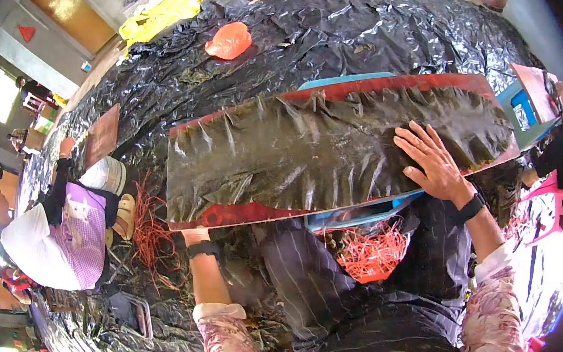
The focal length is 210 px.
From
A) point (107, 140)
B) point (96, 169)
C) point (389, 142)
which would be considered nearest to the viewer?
point (389, 142)

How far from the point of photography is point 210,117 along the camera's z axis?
1.464 ft

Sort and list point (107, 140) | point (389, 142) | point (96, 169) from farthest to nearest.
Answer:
1. point (96, 169)
2. point (107, 140)
3. point (389, 142)

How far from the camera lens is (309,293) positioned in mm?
351

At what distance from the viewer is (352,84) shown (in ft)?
1.307

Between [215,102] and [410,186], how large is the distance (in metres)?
0.978

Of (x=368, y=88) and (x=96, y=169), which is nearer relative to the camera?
(x=368, y=88)

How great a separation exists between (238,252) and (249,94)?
2.412 feet

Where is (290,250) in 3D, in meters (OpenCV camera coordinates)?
(0.017, 0.136, 0.374)

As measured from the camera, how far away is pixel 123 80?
4.055 feet

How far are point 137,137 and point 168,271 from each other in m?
0.800

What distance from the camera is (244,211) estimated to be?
1.230 feet

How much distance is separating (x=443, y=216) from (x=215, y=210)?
1.549 ft

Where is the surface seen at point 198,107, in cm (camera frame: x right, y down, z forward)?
(-43.5, -36.4, 101.8)

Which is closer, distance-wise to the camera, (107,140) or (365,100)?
(365,100)

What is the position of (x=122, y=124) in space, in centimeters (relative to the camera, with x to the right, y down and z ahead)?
(-107.4, -35.0, 110.9)

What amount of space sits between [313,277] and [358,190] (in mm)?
182

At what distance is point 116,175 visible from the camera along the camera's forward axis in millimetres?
936

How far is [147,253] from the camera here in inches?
32.94

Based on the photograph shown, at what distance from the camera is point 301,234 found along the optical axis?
0.412 metres

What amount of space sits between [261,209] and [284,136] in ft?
0.470

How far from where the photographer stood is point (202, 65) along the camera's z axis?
1.084m
